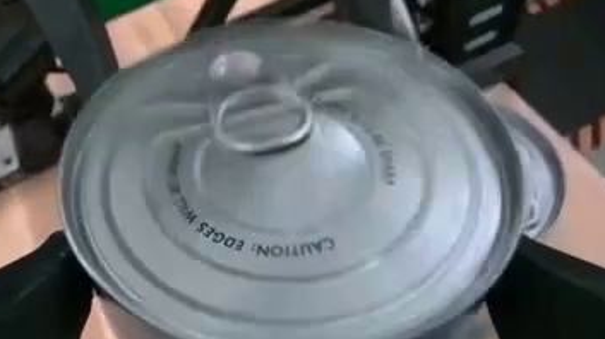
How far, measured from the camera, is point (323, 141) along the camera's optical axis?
0.100 meters

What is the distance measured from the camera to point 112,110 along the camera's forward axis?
0.339ft

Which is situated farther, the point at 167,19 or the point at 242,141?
the point at 167,19

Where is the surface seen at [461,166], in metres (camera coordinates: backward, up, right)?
(-0.102, 0.000, 0.028)

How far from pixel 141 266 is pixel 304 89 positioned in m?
0.045

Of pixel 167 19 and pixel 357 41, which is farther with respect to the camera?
pixel 167 19

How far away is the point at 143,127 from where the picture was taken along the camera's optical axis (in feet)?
0.334

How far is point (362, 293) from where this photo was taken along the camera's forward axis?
8.9cm

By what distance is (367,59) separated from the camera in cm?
11.4

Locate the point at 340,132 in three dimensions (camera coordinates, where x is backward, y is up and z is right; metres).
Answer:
(-0.102, 0.007, 0.006)

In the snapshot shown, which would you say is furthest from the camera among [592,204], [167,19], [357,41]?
[167,19]

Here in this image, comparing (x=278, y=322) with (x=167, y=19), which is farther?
(x=167, y=19)

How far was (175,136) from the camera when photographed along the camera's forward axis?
101mm

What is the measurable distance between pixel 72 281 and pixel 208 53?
51mm

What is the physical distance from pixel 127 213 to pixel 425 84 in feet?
0.203

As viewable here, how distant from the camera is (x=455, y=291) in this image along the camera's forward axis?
0.090 metres

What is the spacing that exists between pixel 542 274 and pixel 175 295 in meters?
0.057

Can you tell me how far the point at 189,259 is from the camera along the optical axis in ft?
0.293

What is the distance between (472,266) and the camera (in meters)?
0.092

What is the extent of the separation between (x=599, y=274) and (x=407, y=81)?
0.154ft

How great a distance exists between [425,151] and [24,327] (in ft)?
0.237

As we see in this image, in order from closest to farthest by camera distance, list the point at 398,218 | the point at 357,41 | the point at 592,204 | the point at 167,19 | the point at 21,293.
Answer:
the point at 21,293
the point at 398,218
the point at 357,41
the point at 592,204
the point at 167,19

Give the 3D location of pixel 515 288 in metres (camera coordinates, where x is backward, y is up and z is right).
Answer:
(-0.098, -0.020, 0.035)
